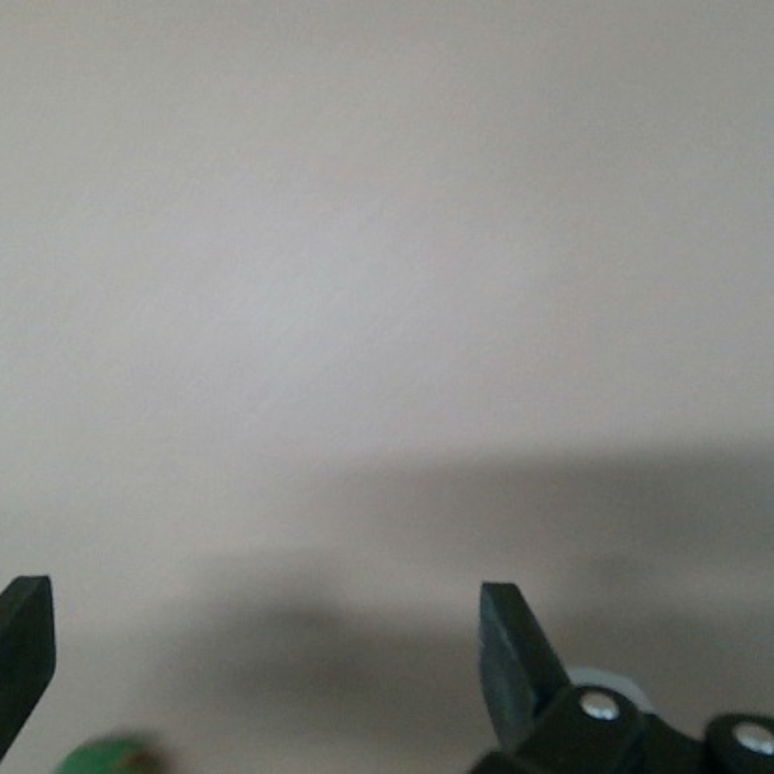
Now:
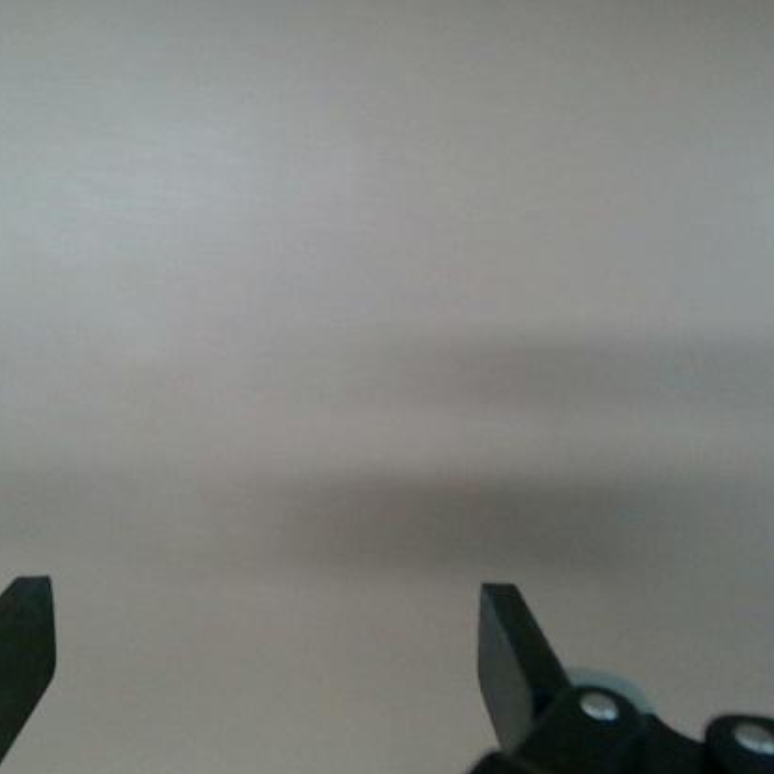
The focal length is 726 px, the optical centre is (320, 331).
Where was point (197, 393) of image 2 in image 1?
[670, 279]
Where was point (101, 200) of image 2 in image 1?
[472, 2]
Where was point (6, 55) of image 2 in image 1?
out of view
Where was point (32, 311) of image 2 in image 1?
[371, 188]
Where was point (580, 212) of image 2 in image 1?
out of view
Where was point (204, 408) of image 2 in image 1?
[687, 303]
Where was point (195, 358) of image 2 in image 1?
[658, 220]
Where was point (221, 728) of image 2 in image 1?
out of view
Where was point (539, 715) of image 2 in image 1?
on the gripper
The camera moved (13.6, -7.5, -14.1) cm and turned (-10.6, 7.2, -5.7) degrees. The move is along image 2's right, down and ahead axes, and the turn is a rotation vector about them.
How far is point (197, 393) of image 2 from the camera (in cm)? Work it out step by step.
In image 1: (670, 279)
Lens distortion: small
Corrected for the turn = (670, 279) rotated by (10.6, -7.2, 5.7) degrees = (581, 177)
Parallax in x = 581 - 197 = 384 px
Pixels from centre = 581 - 320 = 261 px
Depth = (focal length * move right - pixels from centre * move ahead) / parallax = (726 * 13.6 - 261 * (-14.1)) / 384 = (9873.6 - (-3680.1)) / 384 = 13553.7 / 384 = 35.3 cm
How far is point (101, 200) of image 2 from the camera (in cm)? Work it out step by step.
In image 1: (472, 2)
Lens distortion: small
Corrected for the turn = (472, 2) rotated by (10.6, -7.2, 5.7) degrees = (431, -152)
Parallax in y = -152 - 200 = -352 px
Pixels from centre = -152 - 331 = -483 px
Depth = (focal length * move down - pixels from centre * move ahead) / parallax = (726 * (-7.5) - (-483) * (-14.1)) / (-352) = (-5445 - 6810.3) / (-352) = -12255.3 / (-352) = 34.8 cm
